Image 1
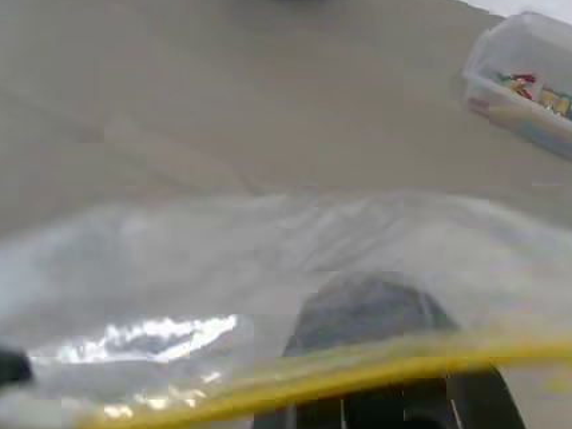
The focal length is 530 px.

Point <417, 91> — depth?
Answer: 36.6 cm.
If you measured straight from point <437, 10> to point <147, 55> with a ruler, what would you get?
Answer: 29.5 cm.
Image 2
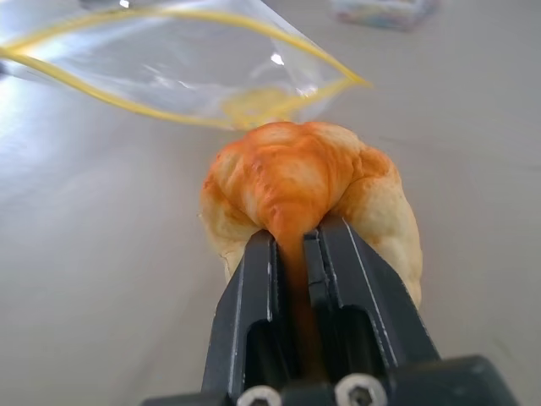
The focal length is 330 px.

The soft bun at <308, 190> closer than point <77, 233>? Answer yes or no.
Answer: Yes.
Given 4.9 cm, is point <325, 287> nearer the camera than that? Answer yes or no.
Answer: No.
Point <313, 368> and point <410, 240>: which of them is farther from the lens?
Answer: Point <410, 240>.
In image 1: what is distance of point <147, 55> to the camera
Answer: 33.1 cm.
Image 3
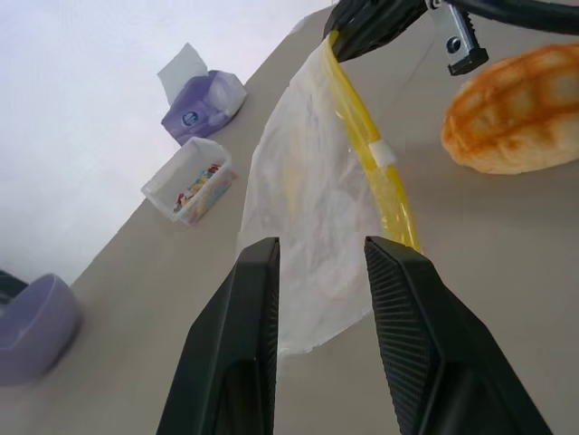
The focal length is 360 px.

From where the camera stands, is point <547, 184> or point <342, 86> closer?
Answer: Point <342, 86>.
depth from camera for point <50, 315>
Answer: 38.7 cm.
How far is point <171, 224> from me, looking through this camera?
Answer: 45.5 cm.
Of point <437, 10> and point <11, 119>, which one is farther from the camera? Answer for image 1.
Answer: Point <437, 10>.
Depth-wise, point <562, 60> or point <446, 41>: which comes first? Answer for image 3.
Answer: Point <446, 41>.
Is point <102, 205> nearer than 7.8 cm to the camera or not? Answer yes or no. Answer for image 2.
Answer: No.
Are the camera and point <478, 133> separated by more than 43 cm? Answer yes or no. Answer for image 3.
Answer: No.
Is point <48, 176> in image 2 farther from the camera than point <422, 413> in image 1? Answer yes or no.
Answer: Yes.
